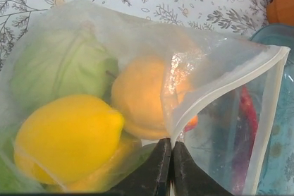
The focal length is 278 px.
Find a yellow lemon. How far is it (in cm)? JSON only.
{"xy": [67, 138], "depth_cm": 20.9}
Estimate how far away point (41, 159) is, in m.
0.209
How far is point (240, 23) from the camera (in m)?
0.451
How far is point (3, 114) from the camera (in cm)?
27.3
